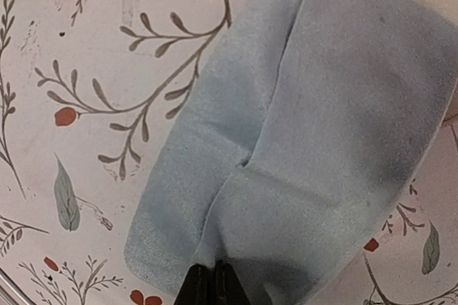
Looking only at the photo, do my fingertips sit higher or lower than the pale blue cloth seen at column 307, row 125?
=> Lower.
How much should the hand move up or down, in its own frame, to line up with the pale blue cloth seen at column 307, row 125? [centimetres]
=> 5.3 centimetres up.
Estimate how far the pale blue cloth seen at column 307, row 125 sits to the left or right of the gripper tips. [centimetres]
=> 3.2 centimetres to the right.
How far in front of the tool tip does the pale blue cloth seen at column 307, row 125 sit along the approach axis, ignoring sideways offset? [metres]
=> 0.017 metres.
